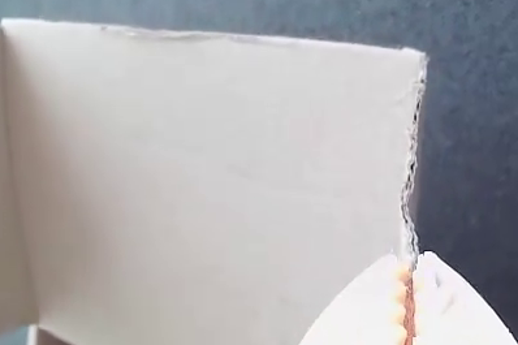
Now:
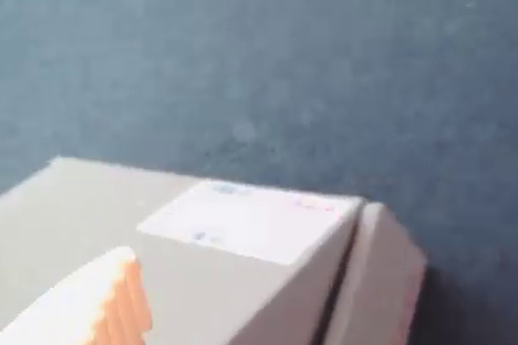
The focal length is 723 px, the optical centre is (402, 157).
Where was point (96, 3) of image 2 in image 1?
[102, 11]
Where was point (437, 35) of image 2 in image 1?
out of view
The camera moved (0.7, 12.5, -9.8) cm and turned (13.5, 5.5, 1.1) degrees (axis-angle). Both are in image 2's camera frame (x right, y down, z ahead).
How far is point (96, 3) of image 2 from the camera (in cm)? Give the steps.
Match in image 1: (102, 11)
Lens distortion: too large to triangulate
Estimated depth ≈ 49.1 cm
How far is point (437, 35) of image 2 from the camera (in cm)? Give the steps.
Match in image 1: out of view, so can't triangulate
Estimated depth ≈ 39.6 cm
